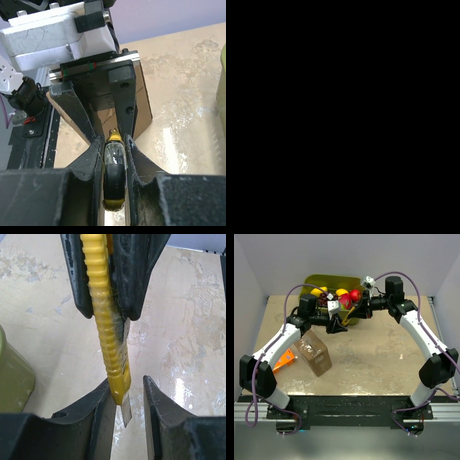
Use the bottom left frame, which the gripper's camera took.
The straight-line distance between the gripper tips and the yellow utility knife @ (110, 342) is 69 mm.
